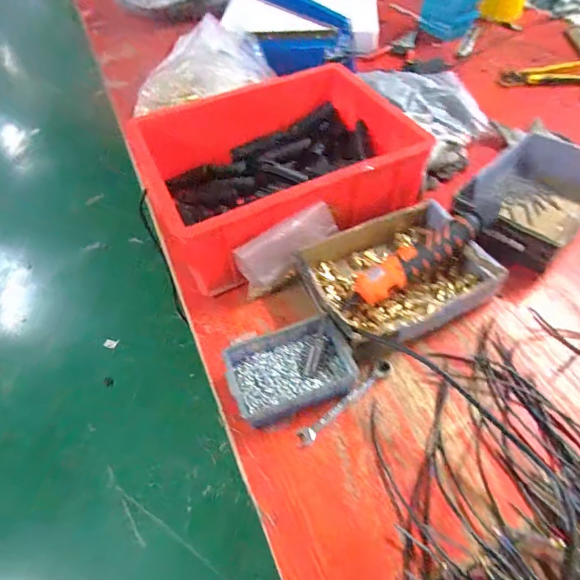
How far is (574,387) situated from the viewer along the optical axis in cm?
49.0

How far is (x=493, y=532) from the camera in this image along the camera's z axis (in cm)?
39.7

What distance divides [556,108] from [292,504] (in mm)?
1023

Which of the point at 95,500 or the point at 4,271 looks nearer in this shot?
the point at 95,500

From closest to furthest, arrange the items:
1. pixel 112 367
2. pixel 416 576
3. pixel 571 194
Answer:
pixel 416 576
pixel 571 194
pixel 112 367

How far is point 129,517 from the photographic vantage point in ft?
3.91

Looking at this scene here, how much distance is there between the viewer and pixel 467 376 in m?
0.50

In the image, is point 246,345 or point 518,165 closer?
point 246,345

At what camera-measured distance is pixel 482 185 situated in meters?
0.66

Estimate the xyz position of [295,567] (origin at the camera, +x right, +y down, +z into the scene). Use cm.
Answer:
(0.6, 27.8, 40.0)

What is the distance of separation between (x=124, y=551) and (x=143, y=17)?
1719 mm

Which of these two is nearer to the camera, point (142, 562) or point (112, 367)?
point (142, 562)

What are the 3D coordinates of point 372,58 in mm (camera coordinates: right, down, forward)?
(206, -576, 991)

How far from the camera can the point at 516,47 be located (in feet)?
3.63

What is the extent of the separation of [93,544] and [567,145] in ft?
5.09

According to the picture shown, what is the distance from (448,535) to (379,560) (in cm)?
7.5

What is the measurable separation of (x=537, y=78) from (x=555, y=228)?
0.50m

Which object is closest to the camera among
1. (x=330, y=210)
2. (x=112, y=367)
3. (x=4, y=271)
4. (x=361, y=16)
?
(x=330, y=210)

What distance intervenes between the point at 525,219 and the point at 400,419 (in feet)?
1.39

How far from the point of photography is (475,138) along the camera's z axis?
79.6 centimetres

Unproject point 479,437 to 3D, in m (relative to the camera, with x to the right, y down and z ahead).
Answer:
(0.218, 0.170, 0.458)

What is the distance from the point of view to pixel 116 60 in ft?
3.81

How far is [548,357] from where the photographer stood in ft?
1.70
